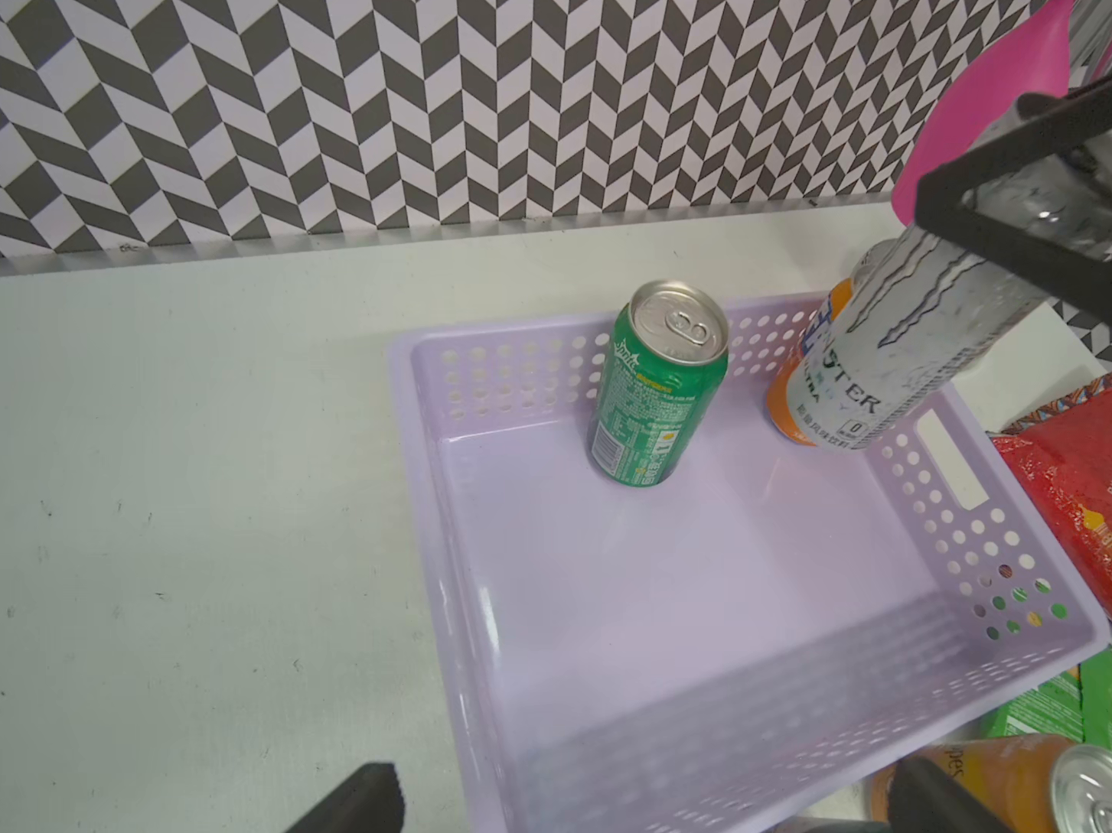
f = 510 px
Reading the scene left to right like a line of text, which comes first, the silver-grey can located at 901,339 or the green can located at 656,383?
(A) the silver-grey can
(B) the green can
B
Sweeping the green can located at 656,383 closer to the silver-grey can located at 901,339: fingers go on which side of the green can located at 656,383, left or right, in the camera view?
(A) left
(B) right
A
